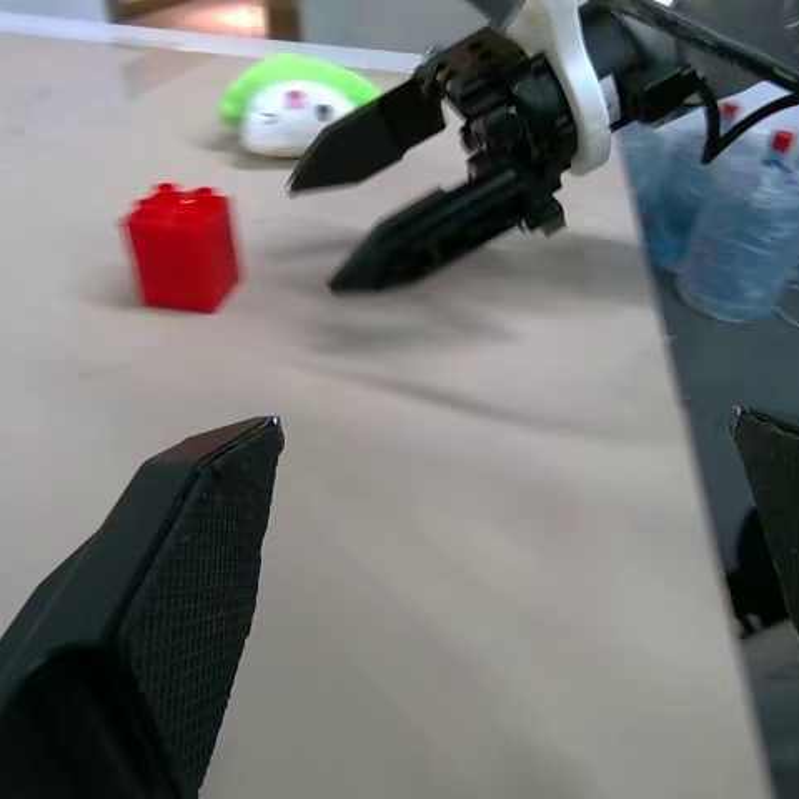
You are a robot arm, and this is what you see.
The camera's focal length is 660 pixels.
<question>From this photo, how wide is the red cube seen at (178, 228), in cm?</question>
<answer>3.6 cm</answer>
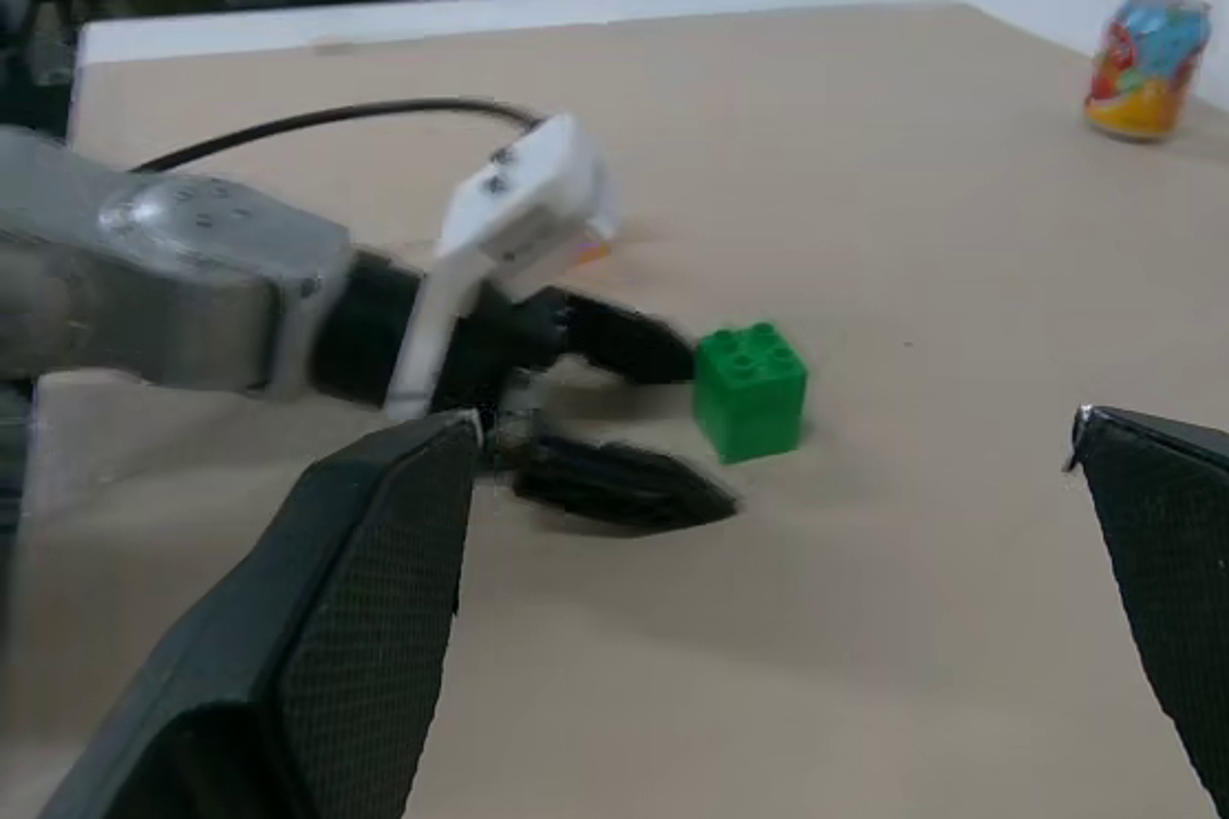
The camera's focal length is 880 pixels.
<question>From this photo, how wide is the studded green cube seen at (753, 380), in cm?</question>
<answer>4.1 cm</answer>
